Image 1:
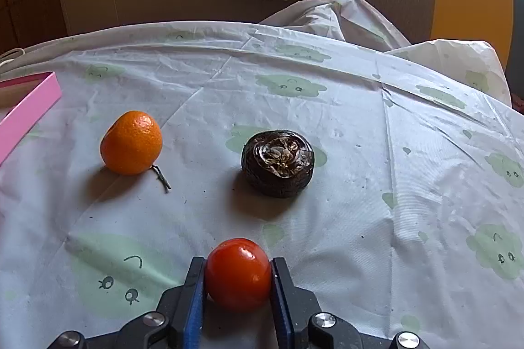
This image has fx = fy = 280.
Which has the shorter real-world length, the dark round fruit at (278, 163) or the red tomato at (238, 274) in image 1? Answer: The red tomato.
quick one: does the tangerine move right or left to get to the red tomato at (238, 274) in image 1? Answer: Right.
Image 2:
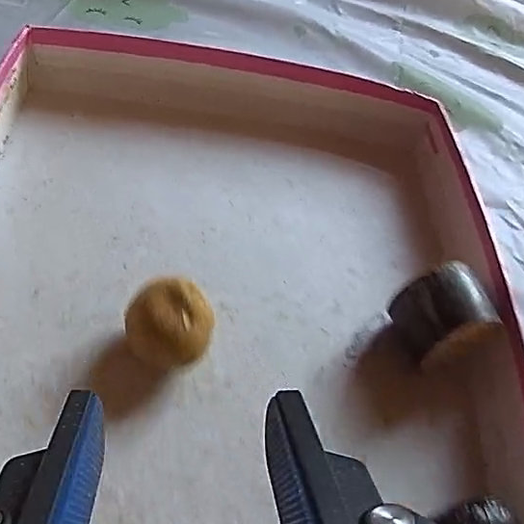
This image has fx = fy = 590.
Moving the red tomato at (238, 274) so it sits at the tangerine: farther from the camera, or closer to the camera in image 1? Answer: Farther.
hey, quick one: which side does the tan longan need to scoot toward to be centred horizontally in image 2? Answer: Right.
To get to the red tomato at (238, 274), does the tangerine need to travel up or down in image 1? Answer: Down.
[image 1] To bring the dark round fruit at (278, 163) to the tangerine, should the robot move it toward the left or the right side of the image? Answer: Left.
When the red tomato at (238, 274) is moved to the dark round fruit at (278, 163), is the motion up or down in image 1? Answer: Up.
